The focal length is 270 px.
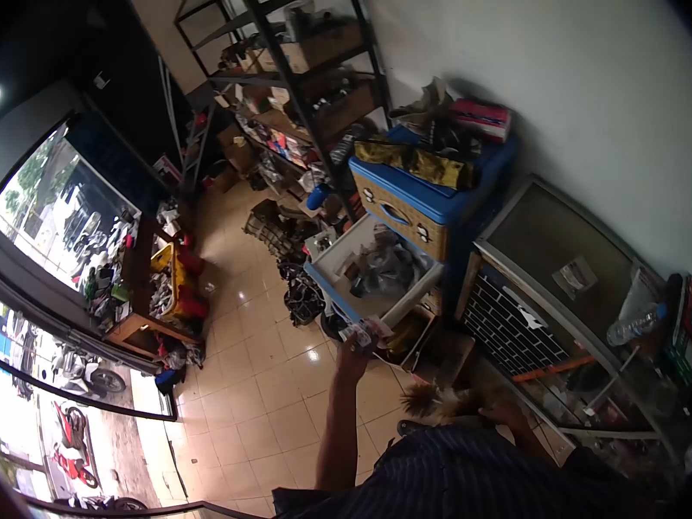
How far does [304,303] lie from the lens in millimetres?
1868

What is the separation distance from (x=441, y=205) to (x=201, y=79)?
323.0 cm

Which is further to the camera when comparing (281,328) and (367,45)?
(281,328)

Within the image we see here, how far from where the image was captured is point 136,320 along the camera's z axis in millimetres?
1513

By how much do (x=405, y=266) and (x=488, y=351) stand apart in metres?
0.746

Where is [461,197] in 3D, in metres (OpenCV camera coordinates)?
(0.305, -0.162, 0.642)

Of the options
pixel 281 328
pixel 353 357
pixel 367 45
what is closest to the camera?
pixel 353 357

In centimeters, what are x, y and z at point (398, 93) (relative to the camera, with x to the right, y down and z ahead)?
(23.9, -75.8, 102.8)

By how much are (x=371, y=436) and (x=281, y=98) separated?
2024 millimetres

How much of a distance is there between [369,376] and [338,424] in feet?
3.526

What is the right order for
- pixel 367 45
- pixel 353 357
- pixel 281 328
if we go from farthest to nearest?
1. pixel 281 328
2. pixel 367 45
3. pixel 353 357

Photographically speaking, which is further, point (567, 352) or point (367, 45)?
point (367, 45)

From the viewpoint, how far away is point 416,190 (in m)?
0.692

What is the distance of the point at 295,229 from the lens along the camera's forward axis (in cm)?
223.1

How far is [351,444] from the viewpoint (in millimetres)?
451

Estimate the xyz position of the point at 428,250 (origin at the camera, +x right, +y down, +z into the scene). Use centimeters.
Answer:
(26.1, -2.9, 81.4)

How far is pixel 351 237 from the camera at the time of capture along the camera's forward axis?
1.064 m

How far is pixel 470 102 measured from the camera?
71.4 cm

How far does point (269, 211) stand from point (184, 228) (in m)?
1.813

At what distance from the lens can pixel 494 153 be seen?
2.283ft

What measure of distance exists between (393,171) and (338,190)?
22.82 inches

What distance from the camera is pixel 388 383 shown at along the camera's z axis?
1.464m

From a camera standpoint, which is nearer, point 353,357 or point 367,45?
point 353,357
